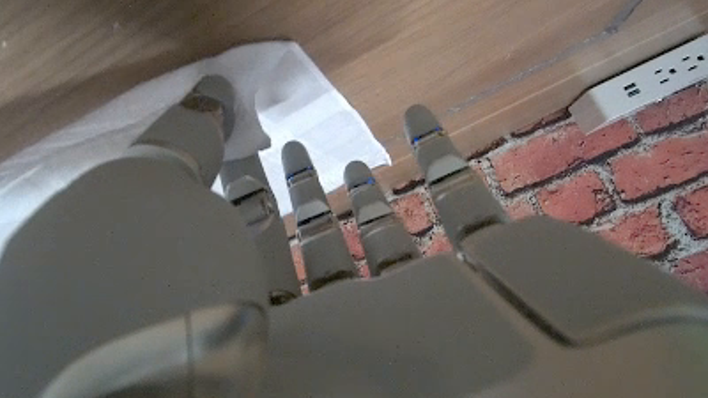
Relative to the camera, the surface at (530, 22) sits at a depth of 11.0 in.
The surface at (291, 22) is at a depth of 6.2 in.
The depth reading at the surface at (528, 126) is 25.9 in.
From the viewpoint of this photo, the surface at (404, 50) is 9.1 in away.
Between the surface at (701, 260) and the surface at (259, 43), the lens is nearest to the surface at (259, 43).
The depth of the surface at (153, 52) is 5.3 in.
